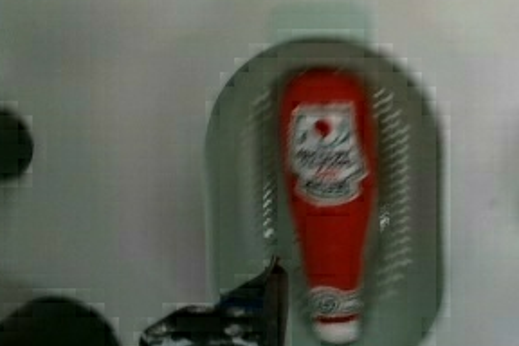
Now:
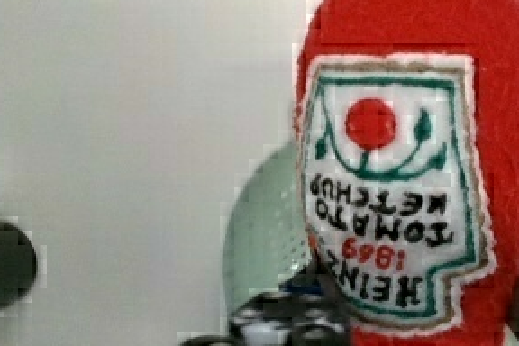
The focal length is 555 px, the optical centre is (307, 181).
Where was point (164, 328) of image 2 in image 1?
out of view
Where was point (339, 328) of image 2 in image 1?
on the gripper
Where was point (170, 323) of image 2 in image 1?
out of view
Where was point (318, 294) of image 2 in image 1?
on the gripper
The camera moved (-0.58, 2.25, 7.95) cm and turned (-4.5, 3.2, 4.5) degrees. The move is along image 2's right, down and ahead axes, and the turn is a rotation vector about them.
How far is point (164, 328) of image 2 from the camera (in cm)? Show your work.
Same point in image 1: out of view, so can't triangulate
Estimated depth ~ 35.2 cm
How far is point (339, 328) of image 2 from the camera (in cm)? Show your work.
Same point in image 1: it moves with the camera, so can't triangulate
Estimated depth ~ 11.6 cm
